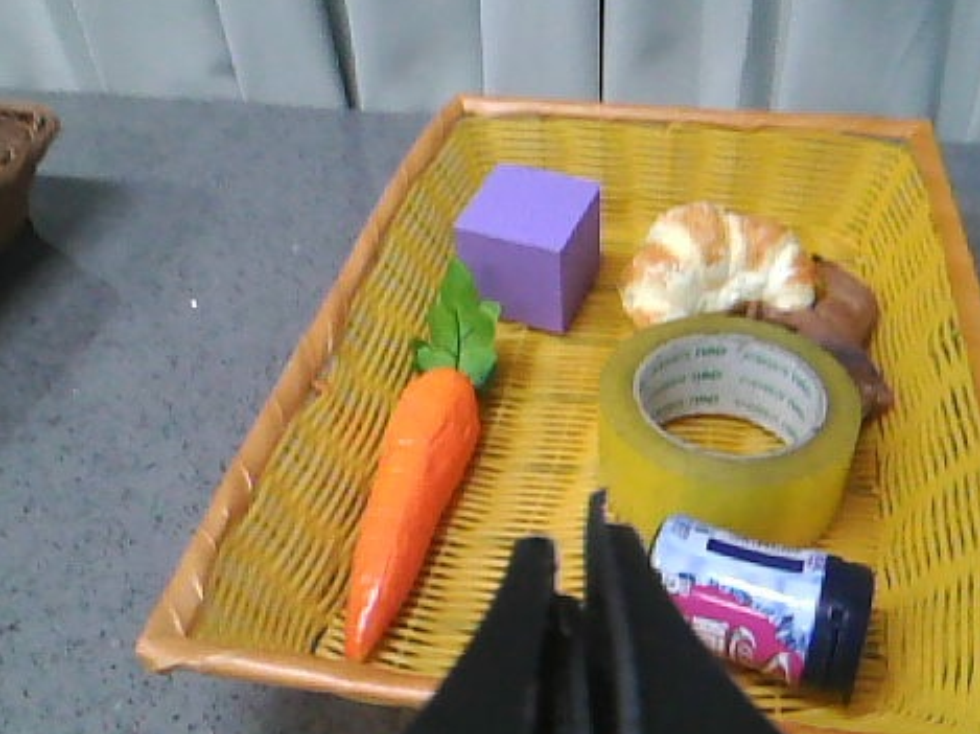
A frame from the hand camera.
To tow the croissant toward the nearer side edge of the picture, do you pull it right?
Yes.
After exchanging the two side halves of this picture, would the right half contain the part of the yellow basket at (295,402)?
Yes.
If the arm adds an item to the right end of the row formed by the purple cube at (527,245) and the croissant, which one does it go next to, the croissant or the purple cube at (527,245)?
The croissant.
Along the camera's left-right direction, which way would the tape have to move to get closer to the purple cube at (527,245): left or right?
Left.
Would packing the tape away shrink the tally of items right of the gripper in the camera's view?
Yes.
